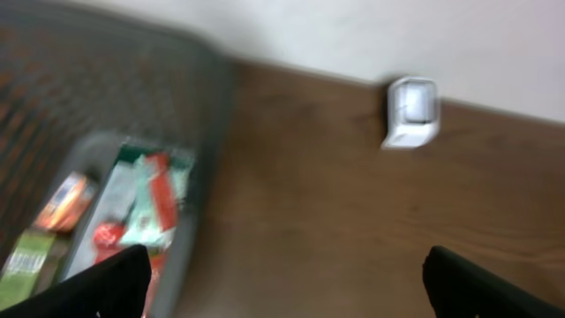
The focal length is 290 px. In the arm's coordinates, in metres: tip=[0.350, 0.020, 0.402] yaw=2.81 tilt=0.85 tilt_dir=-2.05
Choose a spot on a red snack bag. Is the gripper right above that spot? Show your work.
Red snack bag: pixel (157, 160)
Where the gripper would land: (240, 270)
Offset right in the image: about -0.145 m
Offset up in the image: about 0.162 m
Image right, in the arm's axes = (cos(yaw), sin(yaw)) = (cos(2.81), sin(2.81)) = (-0.946, 0.326)
Image up, in the arm's axes = (-sin(yaw), cos(yaw)) = (-0.326, -0.946)
Move = offset right * image right + offset up * image up = -0.145 * (-0.946, 0.326) + 0.162 * (-0.326, -0.946) = (0.084, -0.201) m
New position = tip + move = (0.350, 0.020) + (0.084, -0.201) = (0.434, -0.181) m
Length of the move = sqrt(0.084^2 + (-0.201)^2) = 0.218 m
Lined up (within 0.02 m)? 0.218 >= 0.02, so no
